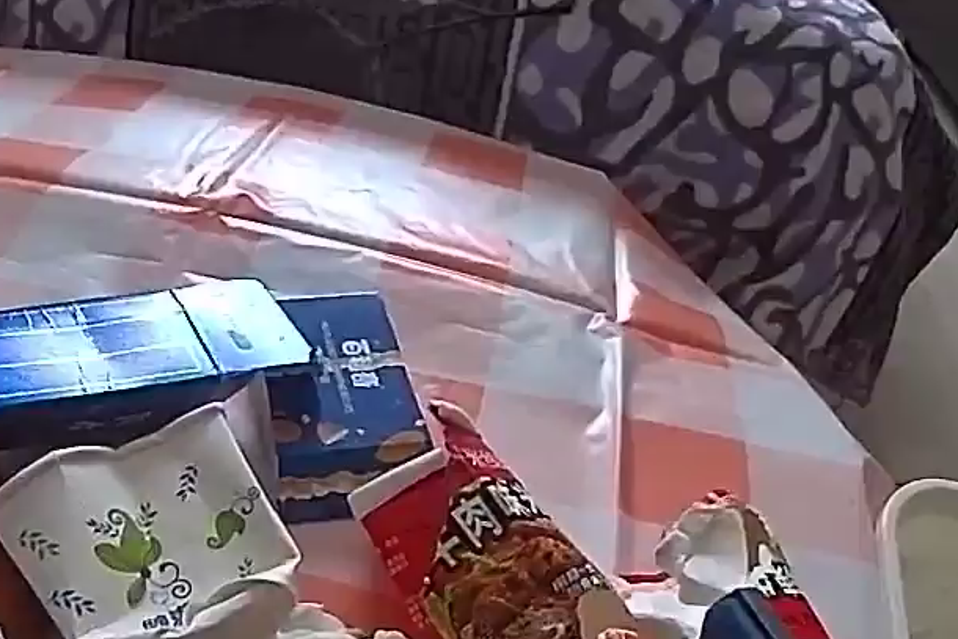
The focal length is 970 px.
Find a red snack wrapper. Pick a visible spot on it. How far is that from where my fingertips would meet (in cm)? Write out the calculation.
Where the fingertips would meet: at (335, 601), depth ~ 13.1 cm
Red snack wrapper: at (498, 587), depth ~ 25.6 cm
Ahead = object depth - fingertip depth = 25.6 - 13.1 = 12.5 cm
Right of the fingertips ~ 4.4 cm
Down from the fingertips ~ 3.0 cm
Distance = sqrt(ahead**2 + right**2 + down**2) = sqrt(12.5**2 + 4.4**2 + 3.0**2) = 13.6 cm
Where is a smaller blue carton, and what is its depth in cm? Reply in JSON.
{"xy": [106, 368], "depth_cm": 31.3}
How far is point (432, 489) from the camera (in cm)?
28.7
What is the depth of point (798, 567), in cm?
32.3
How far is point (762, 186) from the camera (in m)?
0.56
